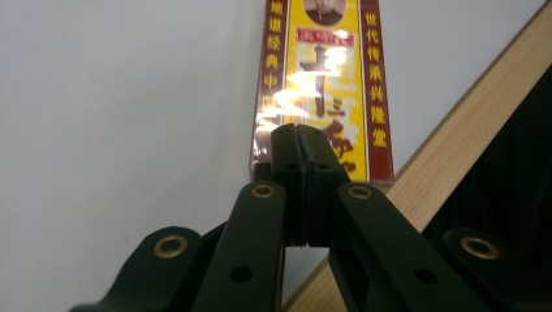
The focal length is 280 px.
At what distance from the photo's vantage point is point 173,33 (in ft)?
0.514

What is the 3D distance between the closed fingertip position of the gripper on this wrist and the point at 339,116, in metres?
0.027

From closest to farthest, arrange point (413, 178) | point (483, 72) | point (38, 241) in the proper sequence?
1. point (38, 241)
2. point (413, 178)
3. point (483, 72)

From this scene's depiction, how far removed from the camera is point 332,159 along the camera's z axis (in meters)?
0.082

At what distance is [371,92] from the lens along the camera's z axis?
125 mm

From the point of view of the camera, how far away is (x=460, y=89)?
0.525ft

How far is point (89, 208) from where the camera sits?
4.70 inches

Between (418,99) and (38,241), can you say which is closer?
(38,241)

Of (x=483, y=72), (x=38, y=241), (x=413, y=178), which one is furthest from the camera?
(x=483, y=72)

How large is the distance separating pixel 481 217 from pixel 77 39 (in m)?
0.238

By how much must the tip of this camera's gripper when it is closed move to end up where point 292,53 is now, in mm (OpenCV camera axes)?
(-3, -48, 16)

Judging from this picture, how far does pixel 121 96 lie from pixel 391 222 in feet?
0.445

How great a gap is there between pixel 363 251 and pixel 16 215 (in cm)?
13.8

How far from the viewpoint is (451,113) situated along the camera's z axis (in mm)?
156

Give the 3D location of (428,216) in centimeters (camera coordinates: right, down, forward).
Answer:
(7.4, 2.9, 13.6)

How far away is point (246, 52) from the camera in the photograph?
15.6cm

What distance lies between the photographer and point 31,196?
11.9 centimetres

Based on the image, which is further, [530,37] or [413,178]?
[530,37]

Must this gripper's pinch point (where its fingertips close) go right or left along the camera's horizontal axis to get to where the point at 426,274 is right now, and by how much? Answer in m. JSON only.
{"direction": "right", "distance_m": 0.018}

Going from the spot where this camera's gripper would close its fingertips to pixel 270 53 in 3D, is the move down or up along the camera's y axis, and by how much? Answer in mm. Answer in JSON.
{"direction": "up", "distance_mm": 48}

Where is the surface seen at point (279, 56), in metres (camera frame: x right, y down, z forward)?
(0.001, -0.045, 0.126)

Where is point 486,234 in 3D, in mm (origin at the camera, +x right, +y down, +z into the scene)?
(45, 17, 61)

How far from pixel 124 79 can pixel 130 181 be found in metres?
0.055

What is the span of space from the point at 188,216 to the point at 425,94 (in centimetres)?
13.9

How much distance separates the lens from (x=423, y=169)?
0.467ft

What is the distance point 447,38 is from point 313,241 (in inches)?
6.47

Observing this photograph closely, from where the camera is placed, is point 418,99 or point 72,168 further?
point 418,99
